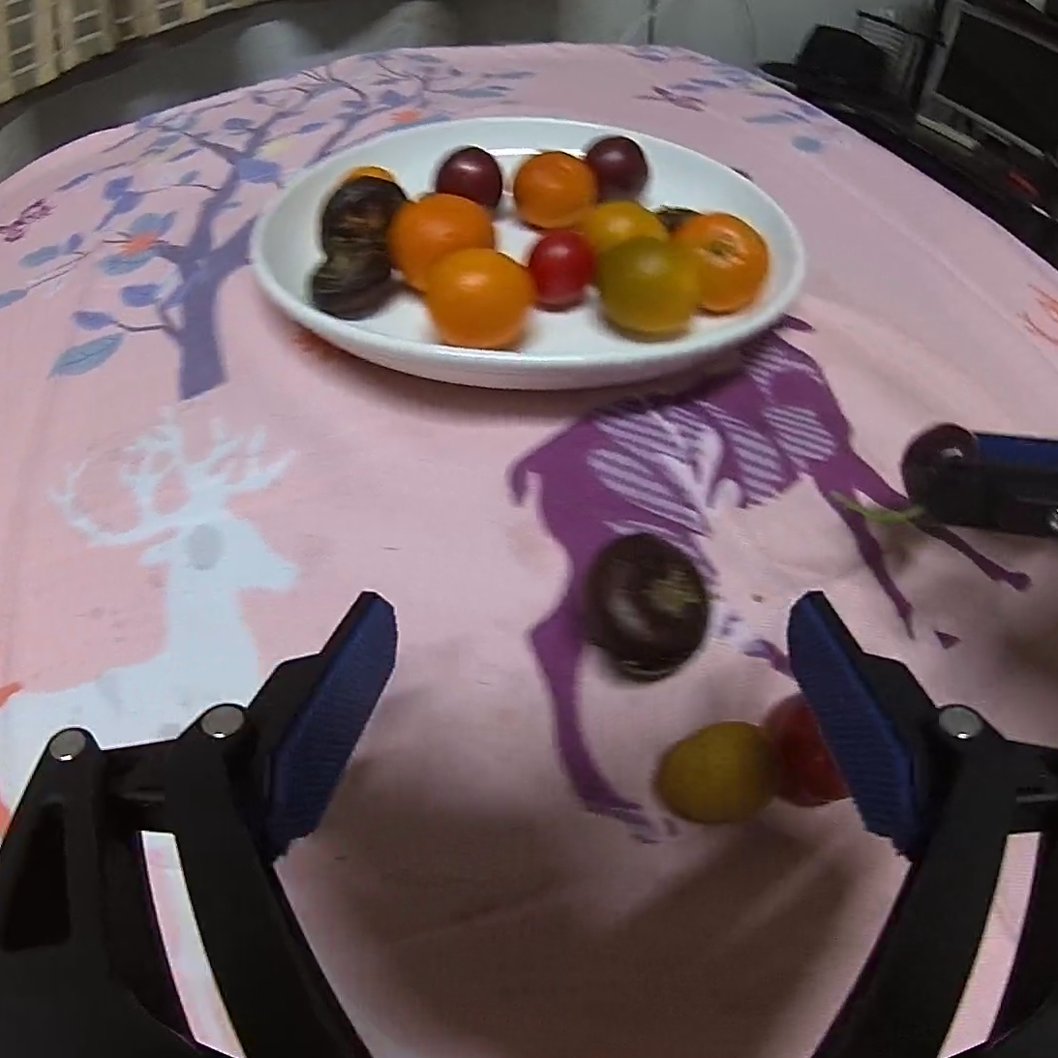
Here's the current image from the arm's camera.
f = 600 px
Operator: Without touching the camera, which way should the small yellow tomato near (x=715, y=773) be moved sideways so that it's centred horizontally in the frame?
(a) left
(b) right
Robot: a
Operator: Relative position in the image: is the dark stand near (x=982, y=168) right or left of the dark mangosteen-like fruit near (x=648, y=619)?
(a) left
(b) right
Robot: b
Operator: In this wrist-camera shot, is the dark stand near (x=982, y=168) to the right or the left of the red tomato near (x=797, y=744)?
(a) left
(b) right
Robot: b
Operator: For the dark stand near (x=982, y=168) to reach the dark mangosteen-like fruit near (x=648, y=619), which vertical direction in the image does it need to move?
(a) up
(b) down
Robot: b
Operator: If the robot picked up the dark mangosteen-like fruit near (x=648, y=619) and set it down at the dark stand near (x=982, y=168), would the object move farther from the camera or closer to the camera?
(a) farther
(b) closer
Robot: a
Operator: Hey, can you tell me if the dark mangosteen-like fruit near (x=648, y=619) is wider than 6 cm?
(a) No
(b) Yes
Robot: a
